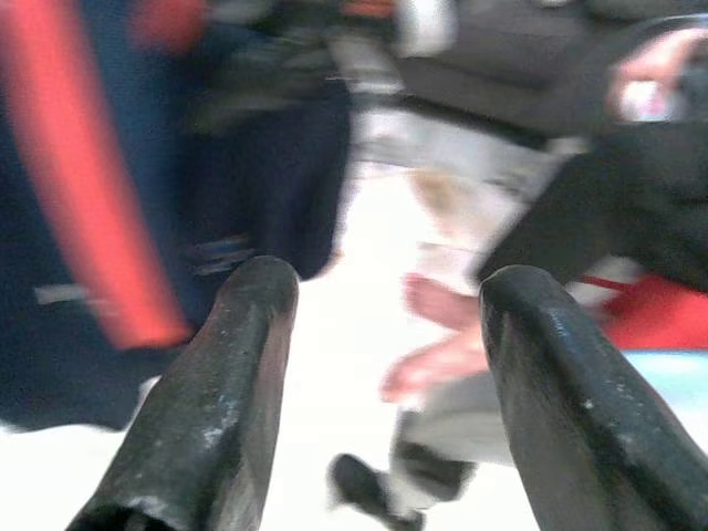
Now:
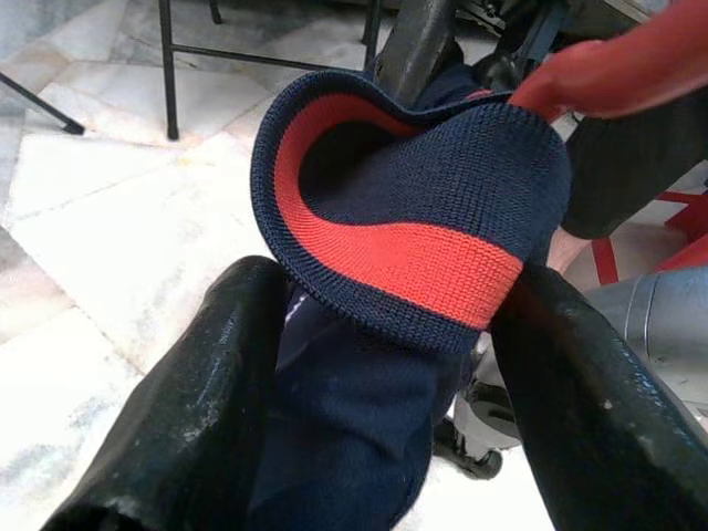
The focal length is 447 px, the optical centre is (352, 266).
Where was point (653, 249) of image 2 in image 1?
hidden
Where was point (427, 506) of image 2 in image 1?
out of view
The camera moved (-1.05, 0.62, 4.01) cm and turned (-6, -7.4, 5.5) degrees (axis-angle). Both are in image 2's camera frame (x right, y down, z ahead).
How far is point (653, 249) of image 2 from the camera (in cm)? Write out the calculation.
In image 1: hidden, so can't triangulate
Estimated depth ≈ 94.5 cm
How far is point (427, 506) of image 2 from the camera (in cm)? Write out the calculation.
In image 1: out of view, so can't triangulate
Estimated depth ≈ 66.3 cm
